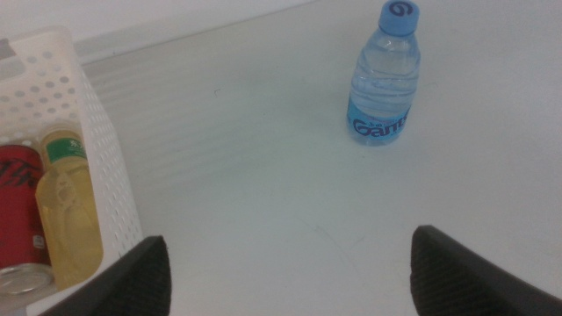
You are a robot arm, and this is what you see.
from the fingertips, is the red cola can at pixel x=18, y=202 under 80cm away
(A) Yes
(B) No
Answer: A
from the fingertips, is the dustbin at pixel x=100, y=150 under 40cm away
(A) Yes
(B) No
Answer: A
from the fingertips, is the yellow tea bottle at pixel x=68, y=211 under 50cm away
(A) Yes
(B) No
Answer: A
